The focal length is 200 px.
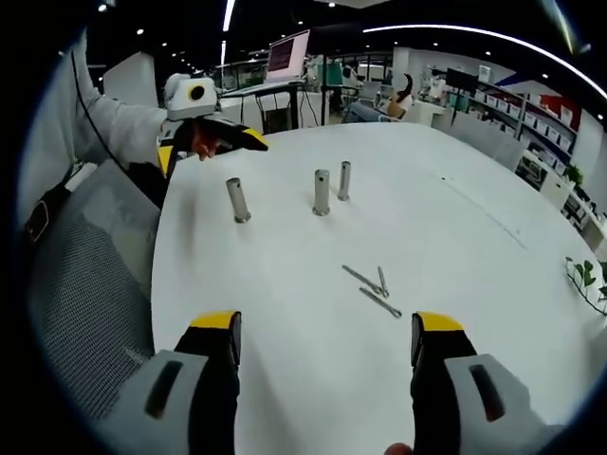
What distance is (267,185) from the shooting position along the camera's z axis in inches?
13.99

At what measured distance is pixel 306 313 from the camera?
0.179m

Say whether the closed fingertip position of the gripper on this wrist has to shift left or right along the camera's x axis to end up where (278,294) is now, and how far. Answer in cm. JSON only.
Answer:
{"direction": "left", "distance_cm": 4.2}

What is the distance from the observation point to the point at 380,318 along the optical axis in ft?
0.566

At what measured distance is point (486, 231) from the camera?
0.858 feet

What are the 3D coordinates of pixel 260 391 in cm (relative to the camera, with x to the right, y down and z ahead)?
(-4.6, 13.5, 12.0)

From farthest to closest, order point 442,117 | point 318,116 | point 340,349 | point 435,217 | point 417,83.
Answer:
point 417,83 > point 442,117 > point 318,116 > point 435,217 > point 340,349

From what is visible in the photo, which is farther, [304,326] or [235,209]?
[235,209]

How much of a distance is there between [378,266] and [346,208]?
0.374 feet

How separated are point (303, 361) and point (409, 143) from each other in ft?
2.215

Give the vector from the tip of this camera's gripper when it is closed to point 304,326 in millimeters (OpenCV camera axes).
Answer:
(-14, 28, 44)

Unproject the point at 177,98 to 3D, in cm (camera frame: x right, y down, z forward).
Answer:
(-19.6, -18.6, 18.7)

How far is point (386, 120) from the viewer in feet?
5.533

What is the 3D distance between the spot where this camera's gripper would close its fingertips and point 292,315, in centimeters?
6.2

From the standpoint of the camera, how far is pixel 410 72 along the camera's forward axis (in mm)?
3605

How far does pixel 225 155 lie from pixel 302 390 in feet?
1.790

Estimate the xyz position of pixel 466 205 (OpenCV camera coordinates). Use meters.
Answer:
(0.303, -0.048, 0.319)

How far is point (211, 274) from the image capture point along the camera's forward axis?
0.687 feet

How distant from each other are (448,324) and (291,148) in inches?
20.33

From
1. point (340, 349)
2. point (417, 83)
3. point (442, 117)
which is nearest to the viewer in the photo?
point (340, 349)

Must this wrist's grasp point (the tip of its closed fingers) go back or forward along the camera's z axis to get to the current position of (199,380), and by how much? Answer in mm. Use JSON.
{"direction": "back", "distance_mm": 87}

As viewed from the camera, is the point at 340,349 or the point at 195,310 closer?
the point at 340,349

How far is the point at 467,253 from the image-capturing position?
0.228 m

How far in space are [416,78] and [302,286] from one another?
19.037ft

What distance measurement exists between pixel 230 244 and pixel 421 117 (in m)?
3.906

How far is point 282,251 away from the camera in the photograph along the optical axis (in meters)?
0.238

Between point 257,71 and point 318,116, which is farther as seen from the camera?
point 257,71
